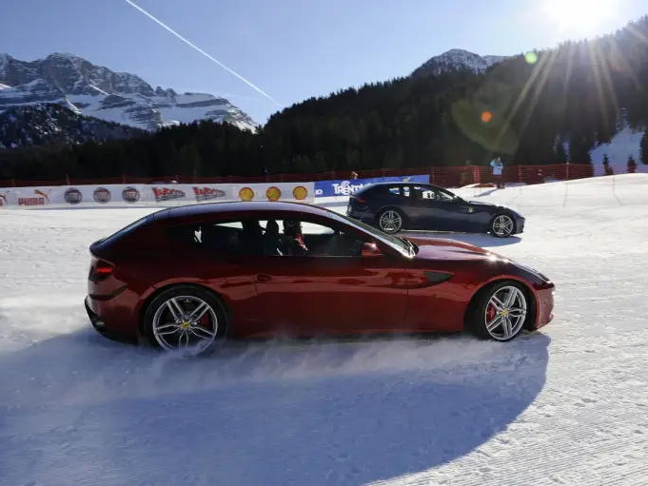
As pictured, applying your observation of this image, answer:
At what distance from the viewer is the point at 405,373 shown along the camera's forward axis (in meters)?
3.50

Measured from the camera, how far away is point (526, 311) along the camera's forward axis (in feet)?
13.4

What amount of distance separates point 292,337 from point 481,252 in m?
1.93

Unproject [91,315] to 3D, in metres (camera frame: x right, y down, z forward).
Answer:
(-1.92, 0.60, 3.92)

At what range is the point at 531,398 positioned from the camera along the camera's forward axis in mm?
3129

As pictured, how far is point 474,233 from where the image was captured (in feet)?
34.9

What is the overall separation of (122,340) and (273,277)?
1.33 meters

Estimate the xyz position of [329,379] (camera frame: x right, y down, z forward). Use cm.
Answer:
(4, 100, 341)

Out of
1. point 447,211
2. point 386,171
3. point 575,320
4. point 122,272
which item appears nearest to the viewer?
point 122,272

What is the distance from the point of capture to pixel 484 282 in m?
3.94

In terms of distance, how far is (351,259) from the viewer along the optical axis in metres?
3.82

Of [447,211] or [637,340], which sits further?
[447,211]

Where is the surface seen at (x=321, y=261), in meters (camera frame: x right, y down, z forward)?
(-0.02, 0.15, 3.80)

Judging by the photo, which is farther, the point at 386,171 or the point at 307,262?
the point at 386,171

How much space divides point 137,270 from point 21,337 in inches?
55.6

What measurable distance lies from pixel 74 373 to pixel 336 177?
108 ft

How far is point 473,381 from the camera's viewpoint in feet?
11.0

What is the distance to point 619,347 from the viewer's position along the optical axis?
3893mm

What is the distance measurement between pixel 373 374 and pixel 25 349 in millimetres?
2878

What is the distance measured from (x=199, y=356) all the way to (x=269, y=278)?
852 mm

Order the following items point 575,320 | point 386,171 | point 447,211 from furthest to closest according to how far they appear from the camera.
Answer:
1. point 386,171
2. point 447,211
3. point 575,320

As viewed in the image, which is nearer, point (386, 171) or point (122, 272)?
point (122, 272)

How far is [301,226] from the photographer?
4079 mm
